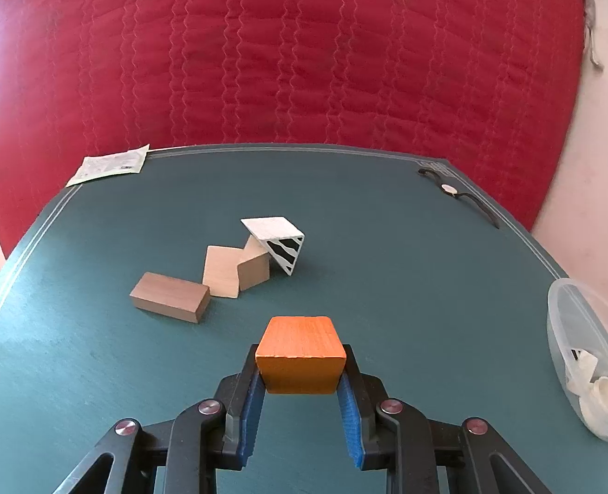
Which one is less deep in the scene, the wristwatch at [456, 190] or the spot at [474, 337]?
Comparing the wristwatch at [456, 190] and the spot at [474, 337], the smaller distance from the camera belongs to the spot at [474, 337].
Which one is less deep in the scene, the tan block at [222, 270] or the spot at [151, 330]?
Comparing the tan block at [222, 270] and the spot at [151, 330], the smaller distance from the camera belongs to the spot at [151, 330].
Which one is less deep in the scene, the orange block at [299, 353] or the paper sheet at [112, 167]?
Comparing the orange block at [299, 353] and the paper sheet at [112, 167], the smaller distance from the camera belongs to the orange block.
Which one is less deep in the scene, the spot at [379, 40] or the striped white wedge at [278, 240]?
Comparing the spot at [379, 40] and the striped white wedge at [278, 240], the smaller distance from the camera belongs to the striped white wedge at [278, 240].
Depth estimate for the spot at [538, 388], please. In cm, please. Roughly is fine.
In camera coordinates, the spot at [538, 388] has a depth of 16 cm.
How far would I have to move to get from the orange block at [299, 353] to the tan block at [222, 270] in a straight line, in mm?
The estimated distance from the tan block at [222, 270] to the orange block at [299, 353] is 141 mm.
